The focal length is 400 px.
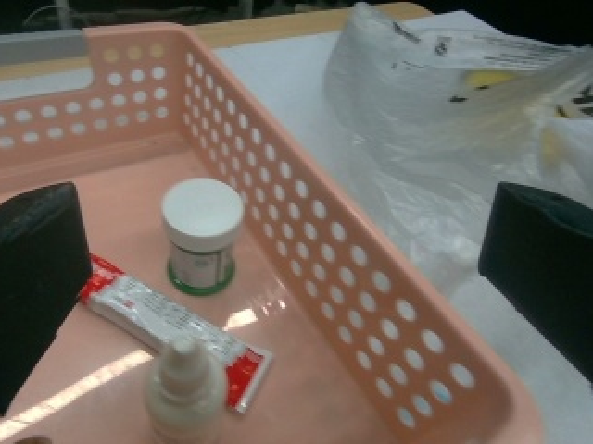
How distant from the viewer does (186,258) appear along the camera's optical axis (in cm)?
20.0

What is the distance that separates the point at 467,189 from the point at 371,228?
19.5cm

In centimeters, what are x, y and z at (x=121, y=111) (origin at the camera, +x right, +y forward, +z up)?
(-12.3, 27.4, 7.8)

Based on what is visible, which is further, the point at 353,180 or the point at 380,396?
the point at 353,180

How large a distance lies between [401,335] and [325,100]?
0.877 ft

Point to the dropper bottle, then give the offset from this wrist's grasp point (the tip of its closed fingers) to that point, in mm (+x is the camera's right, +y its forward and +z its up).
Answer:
[182, 393], offset (-33, 20, -60)

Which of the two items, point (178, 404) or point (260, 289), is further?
point (260, 289)

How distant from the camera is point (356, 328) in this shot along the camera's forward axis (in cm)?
19.4

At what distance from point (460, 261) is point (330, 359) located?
12.5 cm

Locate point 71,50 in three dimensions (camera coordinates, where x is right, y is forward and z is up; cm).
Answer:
(-13.7, 23.4, 10.5)

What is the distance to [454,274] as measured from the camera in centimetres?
27.5

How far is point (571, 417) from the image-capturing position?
22.4cm

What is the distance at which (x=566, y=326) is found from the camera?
2.81 inches

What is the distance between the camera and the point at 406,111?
39.0 cm

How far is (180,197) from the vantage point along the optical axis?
0.197 metres

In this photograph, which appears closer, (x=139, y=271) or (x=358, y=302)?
(x=358, y=302)

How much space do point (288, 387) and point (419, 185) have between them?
195 mm

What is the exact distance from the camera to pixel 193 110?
27.9cm
